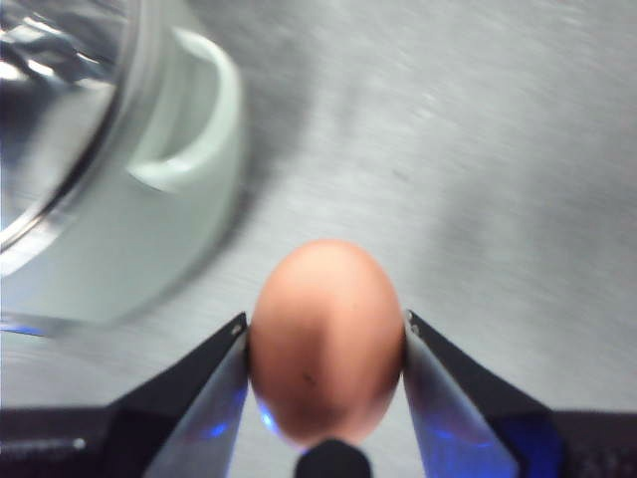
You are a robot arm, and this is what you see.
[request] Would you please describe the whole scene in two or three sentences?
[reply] A brown egg sits between the two fingers of a gripper at the bottom of the view, above a plain grey surface. At the upper left is a pale green, pot-like container with a handle on its side and a shiny, see-through top. The background is somewhat blurry.
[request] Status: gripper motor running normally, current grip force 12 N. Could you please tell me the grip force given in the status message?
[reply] 12 N
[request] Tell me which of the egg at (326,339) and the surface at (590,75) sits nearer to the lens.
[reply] the egg at (326,339)
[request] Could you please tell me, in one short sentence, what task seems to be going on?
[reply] The robot seems to be picking up or moving an egg near a pot-like container.
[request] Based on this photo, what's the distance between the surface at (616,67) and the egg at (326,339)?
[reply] 30.7 centimetres
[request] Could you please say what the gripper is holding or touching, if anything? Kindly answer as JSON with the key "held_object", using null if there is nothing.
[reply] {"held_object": "brown egg"}
